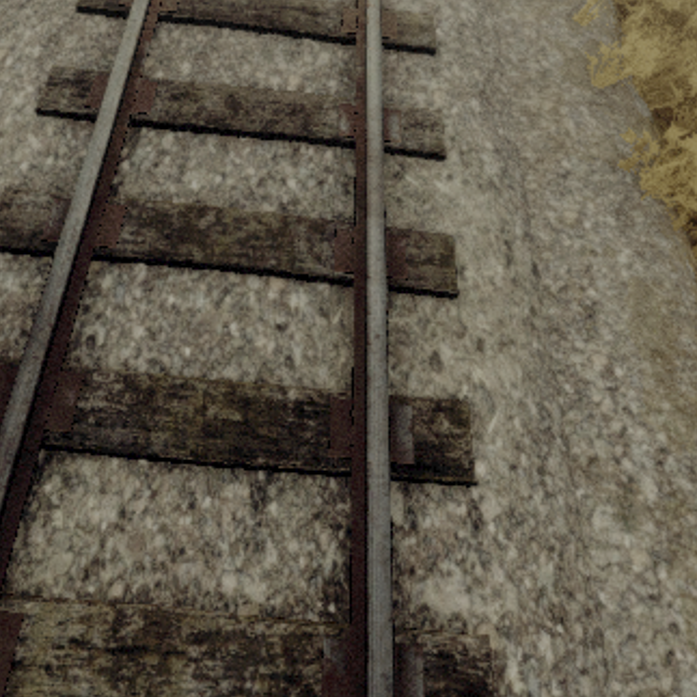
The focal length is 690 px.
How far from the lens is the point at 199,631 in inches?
111

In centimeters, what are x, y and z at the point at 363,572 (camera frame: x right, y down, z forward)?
(5, 89, 300)

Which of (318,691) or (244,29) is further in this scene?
(244,29)

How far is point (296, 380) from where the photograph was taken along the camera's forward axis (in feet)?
11.2

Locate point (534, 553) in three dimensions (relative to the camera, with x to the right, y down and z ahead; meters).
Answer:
(0.80, 0.87, 3.28)

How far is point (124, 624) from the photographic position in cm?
278

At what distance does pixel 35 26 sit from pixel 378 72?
7.60 feet

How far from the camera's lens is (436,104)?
14.6ft

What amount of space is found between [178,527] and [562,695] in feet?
5.49

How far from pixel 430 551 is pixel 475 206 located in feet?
6.52

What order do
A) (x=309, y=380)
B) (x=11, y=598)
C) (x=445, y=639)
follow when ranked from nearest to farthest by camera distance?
(x=11, y=598) → (x=445, y=639) → (x=309, y=380)

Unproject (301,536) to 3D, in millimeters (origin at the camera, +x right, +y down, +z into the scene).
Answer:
(-218, 781, 3100)

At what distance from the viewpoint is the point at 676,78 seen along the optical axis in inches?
215

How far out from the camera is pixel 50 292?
312cm

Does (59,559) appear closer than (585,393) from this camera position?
Yes

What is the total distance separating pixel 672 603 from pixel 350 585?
1.51 meters

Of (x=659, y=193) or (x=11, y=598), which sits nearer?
(x=11, y=598)

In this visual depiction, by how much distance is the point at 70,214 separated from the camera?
333 cm

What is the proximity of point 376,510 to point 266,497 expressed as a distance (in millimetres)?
504

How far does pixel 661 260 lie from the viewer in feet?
14.4

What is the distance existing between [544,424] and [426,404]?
651mm

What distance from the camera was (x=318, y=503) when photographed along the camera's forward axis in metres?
3.17

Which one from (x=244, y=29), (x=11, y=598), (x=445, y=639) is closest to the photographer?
(x=11, y=598)
